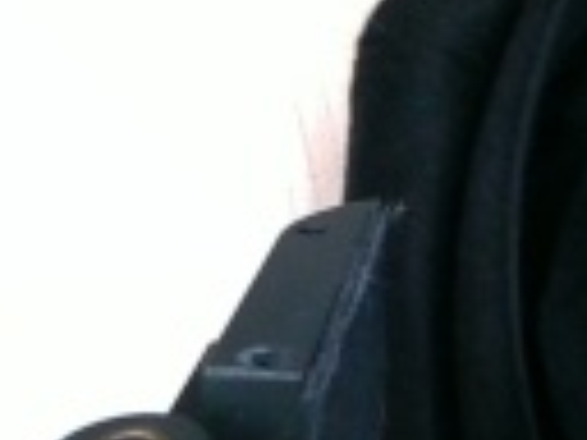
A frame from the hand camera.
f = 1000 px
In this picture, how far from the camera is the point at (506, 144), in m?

0.149 m

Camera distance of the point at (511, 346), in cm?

13.4 cm

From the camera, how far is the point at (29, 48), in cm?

23.1 cm

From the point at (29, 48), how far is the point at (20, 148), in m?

0.026 m

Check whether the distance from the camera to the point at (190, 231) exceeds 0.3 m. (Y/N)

N

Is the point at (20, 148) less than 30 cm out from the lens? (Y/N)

Y

